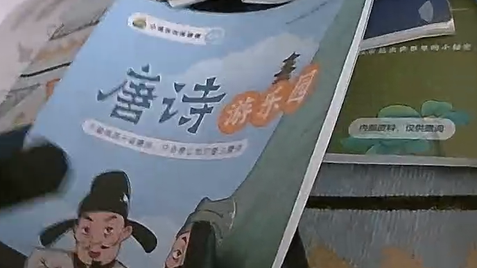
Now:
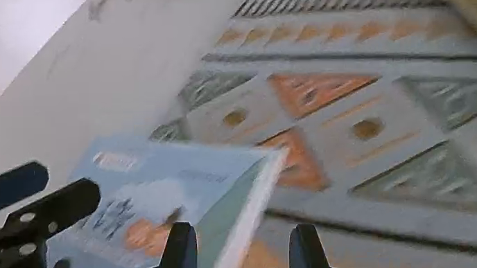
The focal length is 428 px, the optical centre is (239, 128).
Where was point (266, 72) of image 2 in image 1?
[47, 78]
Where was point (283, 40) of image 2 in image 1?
[67, 51]
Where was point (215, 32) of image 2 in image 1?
[36, 54]
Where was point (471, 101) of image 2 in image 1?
hidden
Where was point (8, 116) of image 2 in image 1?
out of view
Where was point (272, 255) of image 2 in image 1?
hidden
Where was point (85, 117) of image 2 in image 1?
out of view
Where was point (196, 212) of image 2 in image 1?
out of view
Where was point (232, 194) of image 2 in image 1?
out of view
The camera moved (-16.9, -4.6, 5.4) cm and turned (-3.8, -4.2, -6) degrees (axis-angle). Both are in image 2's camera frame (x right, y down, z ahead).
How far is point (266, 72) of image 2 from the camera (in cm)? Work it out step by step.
Same point in image 1: (47, 78)
Lens distortion: too large to triangulate
Depth by eye ≈ 33.1 cm
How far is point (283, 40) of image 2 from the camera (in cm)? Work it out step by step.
Same point in image 1: (67, 51)
Lens distortion: too large to triangulate
Depth by eye ≈ 34.9 cm
